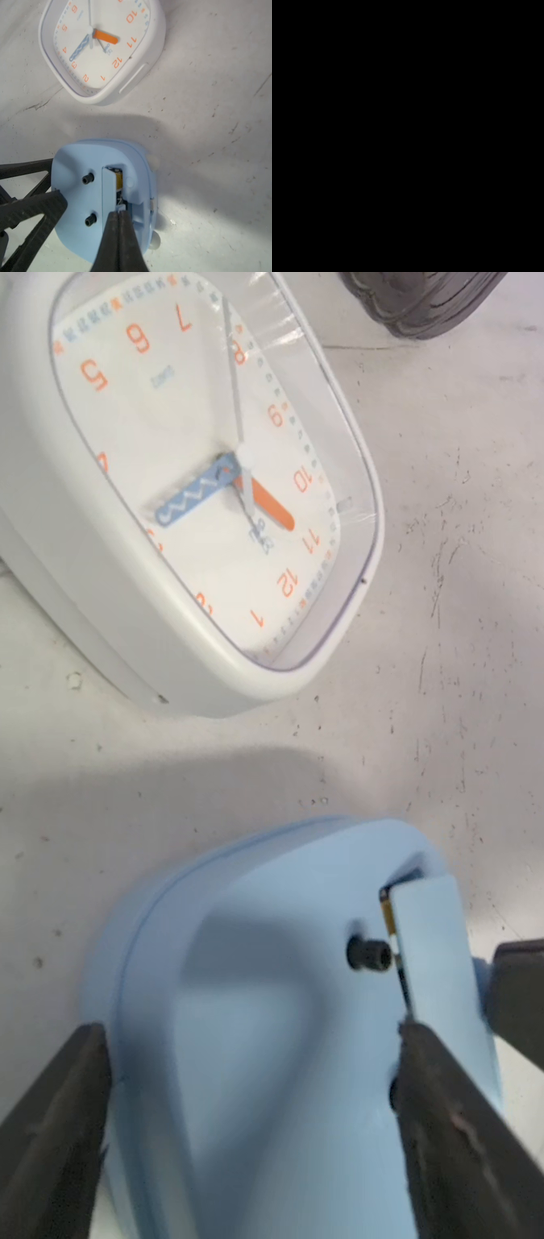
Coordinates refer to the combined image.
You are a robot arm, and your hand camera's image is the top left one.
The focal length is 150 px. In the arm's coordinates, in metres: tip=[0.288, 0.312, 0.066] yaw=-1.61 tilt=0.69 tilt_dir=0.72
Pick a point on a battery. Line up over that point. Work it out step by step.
Battery: pixel (119, 184)
Spot straight below the gripper: (145, 193)
Offset right in the picture ≈ -0.004 m
Offset up in the picture ≈ 0.018 m
Picture right, in the arm's axes = (cos(yaw), sin(yaw)) = (cos(-1.61), sin(-1.61)) = (-0.039, -0.999)
Picture up, in the arm's axes = (-sin(yaw), cos(yaw)) = (0.999, -0.039)
Move = offset right × picture right + offset up × picture up = -0.004 × (-0.039, -0.999) + 0.018 × (0.999, -0.039) = (0.018, 0.003) m
New position = tip + move = (0.288, 0.312) + (0.018, 0.003) = (0.306, 0.315) m
Length of the move = √(0.018² + 0.003²) = 0.018 m
Lined up to begin with (within 0.02 m)? 0.018 < 0.02, so yes
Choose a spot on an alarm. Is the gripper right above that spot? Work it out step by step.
Alarm: pixel (76, 165)
Spot straight below the gripper: (145, 193)
Offset right in the picture ≈ -0.042 m
Offset up in the picture ≈ 0.027 m
Picture right, in the arm's axes = (cos(yaw), sin(yaw)) = (cos(-1.61), sin(-1.61)) = (-0.039, -0.999)
Picture up, in the arm's axes = (-sin(yaw), cos(yaw)) = (0.999, -0.039)
Move = offset right × picture right + offset up × picture up = -0.042 × (-0.039, -0.999) + 0.027 × (0.999, -0.039) = (0.029, 0.041) m
New position = tip + move = (0.288, 0.312) + (0.029, 0.041) = (0.317, 0.353) m
Length of the move = √(0.029² + 0.041²) = 0.050 m
Lined up (within 0.02 m)? 0.050 ≥ 0.02, so no
